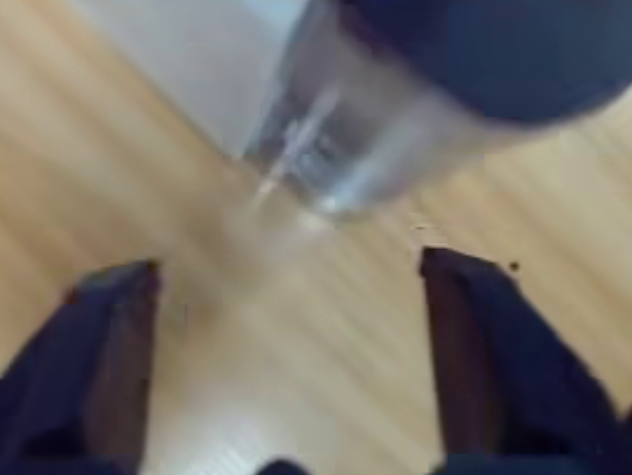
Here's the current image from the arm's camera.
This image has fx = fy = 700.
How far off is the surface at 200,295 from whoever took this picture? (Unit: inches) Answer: 12.5
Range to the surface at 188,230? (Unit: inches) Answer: 12.6
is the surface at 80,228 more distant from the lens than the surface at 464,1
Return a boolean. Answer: True
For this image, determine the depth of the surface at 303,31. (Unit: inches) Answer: 7.4
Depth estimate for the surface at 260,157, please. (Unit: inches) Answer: 12.4
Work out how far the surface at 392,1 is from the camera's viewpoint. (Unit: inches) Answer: 6.7
